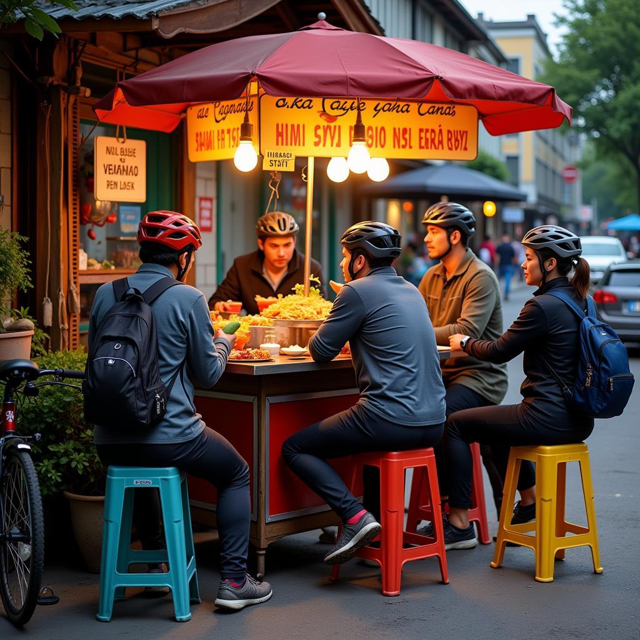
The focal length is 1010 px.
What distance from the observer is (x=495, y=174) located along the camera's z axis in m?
37.8

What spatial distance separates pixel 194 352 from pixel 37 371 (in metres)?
0.80

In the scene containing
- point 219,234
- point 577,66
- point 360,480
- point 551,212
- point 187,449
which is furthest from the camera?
point 551,212

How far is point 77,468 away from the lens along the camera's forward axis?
18.7ft

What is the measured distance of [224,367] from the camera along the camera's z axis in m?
5.06

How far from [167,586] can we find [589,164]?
46.2 metres

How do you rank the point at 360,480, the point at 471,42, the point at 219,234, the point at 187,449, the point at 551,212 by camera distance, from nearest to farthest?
the point at 187,449 < the point at 360,480 < the point at 219,234 < the point at 471,42 < the point at 551,212

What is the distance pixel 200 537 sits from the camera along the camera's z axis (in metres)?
6.59

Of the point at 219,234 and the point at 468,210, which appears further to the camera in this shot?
the point at 219,234

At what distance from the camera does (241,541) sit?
5.16 meters

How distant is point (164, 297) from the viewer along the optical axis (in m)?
4.88

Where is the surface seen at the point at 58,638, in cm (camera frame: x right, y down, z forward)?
(-122, 149, 474)

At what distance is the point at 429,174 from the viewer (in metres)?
22.8

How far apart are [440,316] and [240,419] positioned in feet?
5.59

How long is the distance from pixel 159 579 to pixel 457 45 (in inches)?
1226

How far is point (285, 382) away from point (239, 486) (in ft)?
2.59

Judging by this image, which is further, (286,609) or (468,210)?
(468,210)

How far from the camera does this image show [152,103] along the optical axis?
20.2ft

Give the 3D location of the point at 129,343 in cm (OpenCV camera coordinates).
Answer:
(-87, 11, 463)

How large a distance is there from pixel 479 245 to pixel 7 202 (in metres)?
36.2

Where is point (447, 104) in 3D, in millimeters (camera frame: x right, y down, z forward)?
(901, -1524, 7176)

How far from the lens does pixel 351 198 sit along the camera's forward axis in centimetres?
2181

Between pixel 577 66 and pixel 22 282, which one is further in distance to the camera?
pixel 577 66
